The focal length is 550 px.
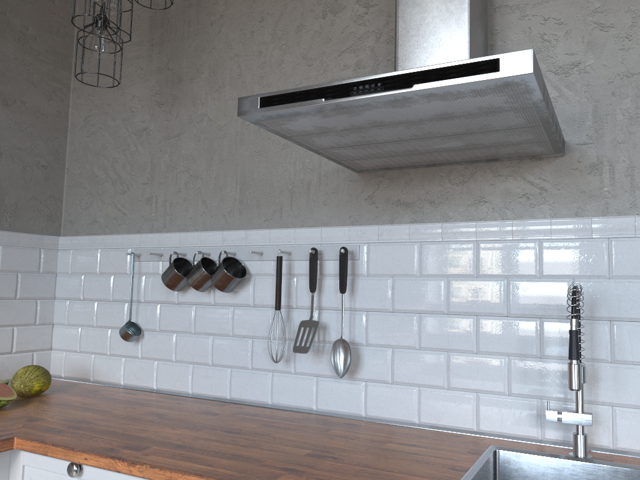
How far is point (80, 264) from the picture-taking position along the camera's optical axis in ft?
8.46

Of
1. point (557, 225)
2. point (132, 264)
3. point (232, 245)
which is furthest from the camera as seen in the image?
point (132, 264)

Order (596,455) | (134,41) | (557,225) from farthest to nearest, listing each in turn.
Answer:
1. (134,41)
2. (557,225)
3. (596,455)

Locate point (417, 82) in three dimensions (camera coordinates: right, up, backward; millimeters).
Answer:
(158, 336, -1185)

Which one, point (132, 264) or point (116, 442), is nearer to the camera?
point (116, 442)

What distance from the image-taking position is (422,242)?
1.86 m

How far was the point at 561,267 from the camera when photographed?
1.65 metres

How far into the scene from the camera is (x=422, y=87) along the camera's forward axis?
46.4 inches

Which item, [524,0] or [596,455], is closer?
[596,455]

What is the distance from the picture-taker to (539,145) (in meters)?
1.60

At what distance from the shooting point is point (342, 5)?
2.13 meters

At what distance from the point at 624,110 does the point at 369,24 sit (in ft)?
3.09

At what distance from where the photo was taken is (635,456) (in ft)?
4.89

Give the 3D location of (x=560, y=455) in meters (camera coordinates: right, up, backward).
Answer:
(0.58, -0.58, -1.49)

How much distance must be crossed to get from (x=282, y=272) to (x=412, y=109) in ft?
3.20

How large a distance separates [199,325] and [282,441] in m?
0.81

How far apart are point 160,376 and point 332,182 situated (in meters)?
1.09

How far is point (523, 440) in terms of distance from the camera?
1.63m

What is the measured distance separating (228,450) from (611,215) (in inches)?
50.5

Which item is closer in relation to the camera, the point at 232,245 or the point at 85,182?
the point at 232,245

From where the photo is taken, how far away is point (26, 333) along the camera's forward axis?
250 centimetres

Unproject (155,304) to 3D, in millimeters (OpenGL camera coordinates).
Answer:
(-804, -273, -2360)

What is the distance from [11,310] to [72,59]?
1280mm
